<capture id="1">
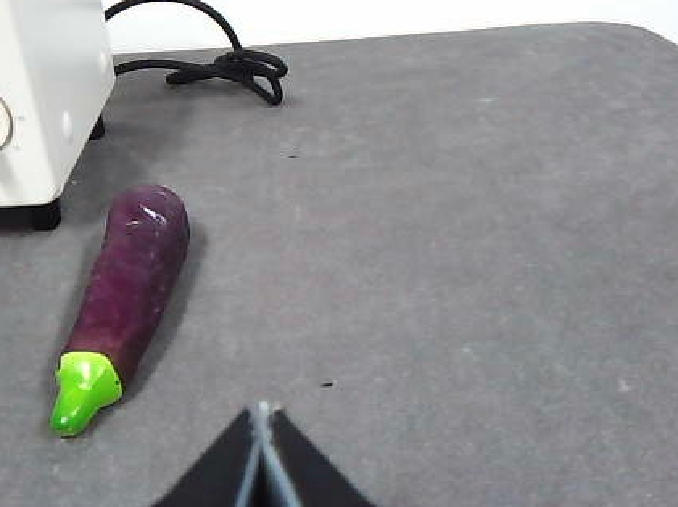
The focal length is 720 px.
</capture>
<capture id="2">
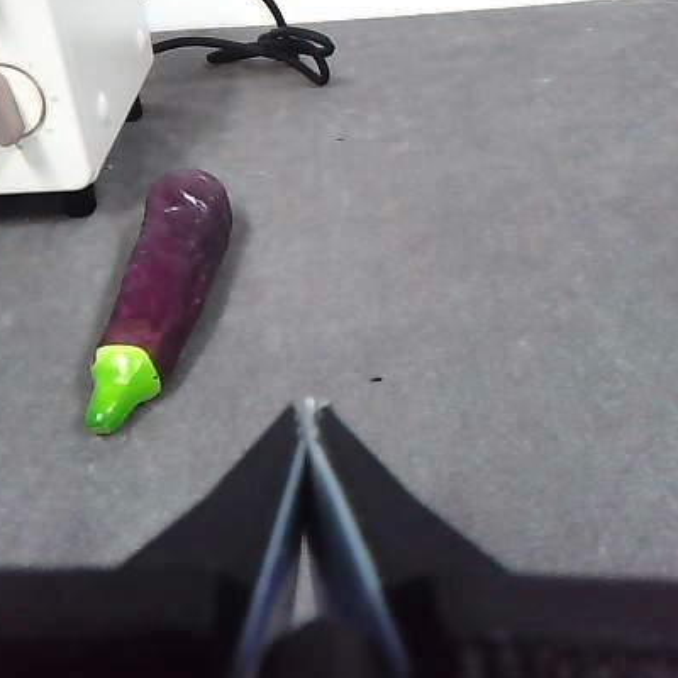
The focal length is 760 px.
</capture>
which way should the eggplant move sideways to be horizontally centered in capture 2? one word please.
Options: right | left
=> right
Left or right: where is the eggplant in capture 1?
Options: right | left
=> left
